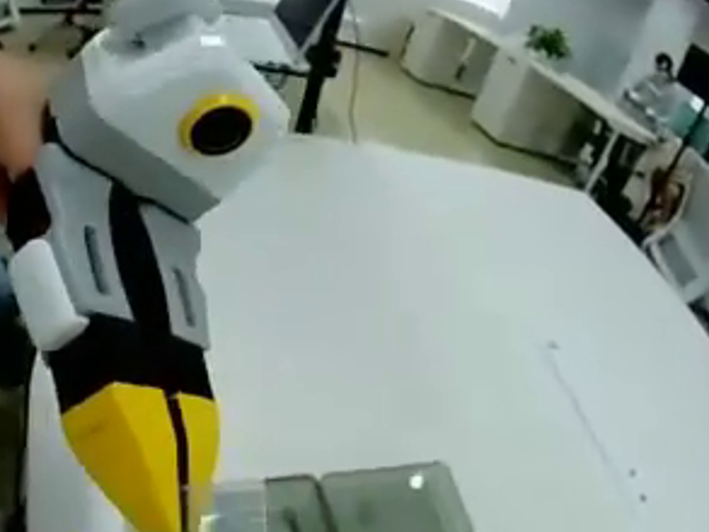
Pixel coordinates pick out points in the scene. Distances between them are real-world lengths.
Between pixel <630, 51> and pixel <407, 204>, the distance is 663.2 cm.
In camera coordinates, pixel <318, 450> has a depth of 39.2 cm.
The distance separating pixel <453, 226> and pixel <318, 450> is roughly 48.5 cm.
Pixel <13, 15> is more remote from the camera than pixel <448, 506> by 166.4 cm.
The 3D distance between pixel <296, 252> and pixel <448, 506> comes to 33.6 cm.
